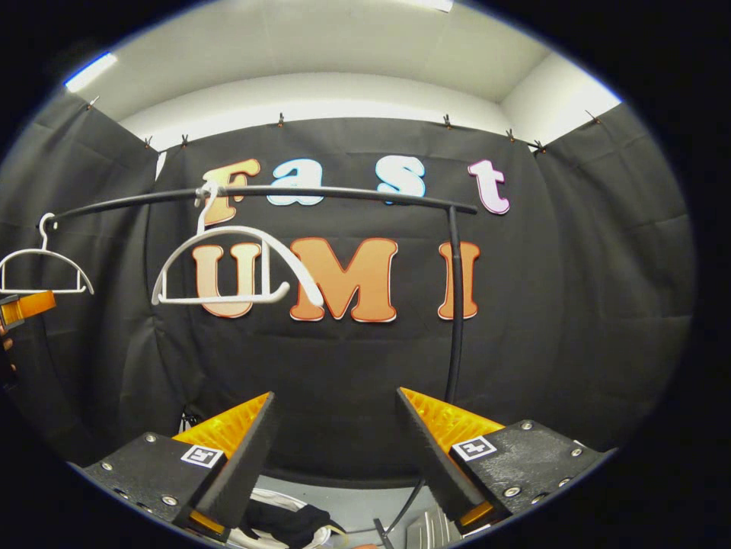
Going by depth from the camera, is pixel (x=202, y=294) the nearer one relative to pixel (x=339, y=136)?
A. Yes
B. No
A. Yes
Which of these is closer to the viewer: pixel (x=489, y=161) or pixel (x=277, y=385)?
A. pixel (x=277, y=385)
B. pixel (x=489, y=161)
A. pixel (x=277, y=385)
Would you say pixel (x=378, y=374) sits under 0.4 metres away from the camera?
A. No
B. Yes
A. No
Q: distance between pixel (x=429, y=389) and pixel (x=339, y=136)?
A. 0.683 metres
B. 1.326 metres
B. 1.326 metres
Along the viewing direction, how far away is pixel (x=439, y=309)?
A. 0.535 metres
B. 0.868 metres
B. 0.868 metres
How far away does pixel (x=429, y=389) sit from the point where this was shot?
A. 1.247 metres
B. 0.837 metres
B. 0.837 metres
